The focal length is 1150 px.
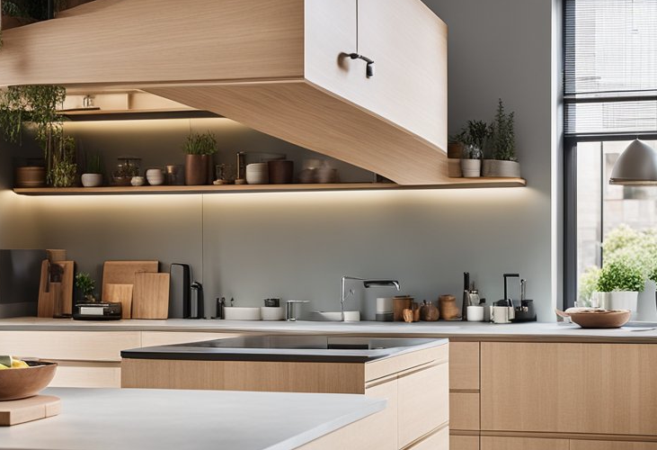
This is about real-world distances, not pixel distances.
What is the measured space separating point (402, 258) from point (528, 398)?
1.30 m

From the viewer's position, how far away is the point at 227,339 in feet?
15.1

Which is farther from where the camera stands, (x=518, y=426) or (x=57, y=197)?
(x=57, y=197)

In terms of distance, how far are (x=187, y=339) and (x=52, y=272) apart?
1316 millimetres

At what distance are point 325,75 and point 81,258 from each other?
3783 mm

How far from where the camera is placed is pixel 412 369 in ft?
13.6

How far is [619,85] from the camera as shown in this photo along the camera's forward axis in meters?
6.66

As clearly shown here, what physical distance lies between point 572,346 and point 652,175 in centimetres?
96

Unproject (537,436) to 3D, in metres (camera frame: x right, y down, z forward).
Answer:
(1.03, 1.04, 5.69)

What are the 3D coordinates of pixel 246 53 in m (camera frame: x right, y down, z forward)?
(-0.26, -0.54, 3.63)

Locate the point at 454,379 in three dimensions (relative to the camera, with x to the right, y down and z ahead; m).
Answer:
(0.63, 0.77, 5.76)

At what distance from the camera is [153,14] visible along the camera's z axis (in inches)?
148

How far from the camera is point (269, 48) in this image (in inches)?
142

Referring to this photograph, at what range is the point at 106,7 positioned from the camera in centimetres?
383

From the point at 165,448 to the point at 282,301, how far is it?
15.2ft

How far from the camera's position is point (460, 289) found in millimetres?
6567

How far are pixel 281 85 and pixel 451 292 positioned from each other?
313cm

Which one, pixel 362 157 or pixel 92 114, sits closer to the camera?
pixel 362 157

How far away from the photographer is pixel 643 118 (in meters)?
6.62

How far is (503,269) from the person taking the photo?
255 inches
